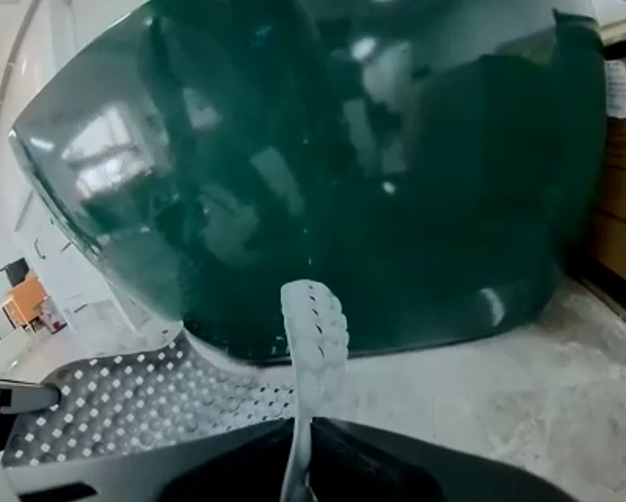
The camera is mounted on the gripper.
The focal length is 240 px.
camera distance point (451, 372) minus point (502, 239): 42 mm
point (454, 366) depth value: 312 mm
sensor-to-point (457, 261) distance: 280 mm
